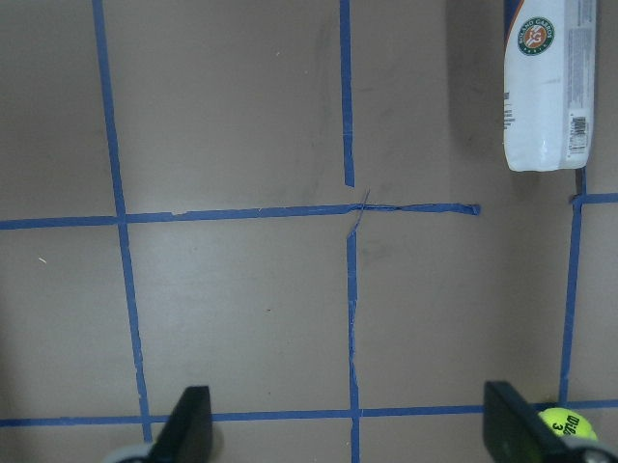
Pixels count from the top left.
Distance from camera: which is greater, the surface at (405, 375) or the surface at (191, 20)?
the surface at (405, 375)

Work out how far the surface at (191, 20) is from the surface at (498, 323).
about 17.9 in

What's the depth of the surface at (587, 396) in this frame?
about 20.2 in

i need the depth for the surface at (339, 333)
about 19.8 in

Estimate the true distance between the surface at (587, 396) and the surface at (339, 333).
about 11.7 in

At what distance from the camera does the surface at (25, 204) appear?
about 18.9 in

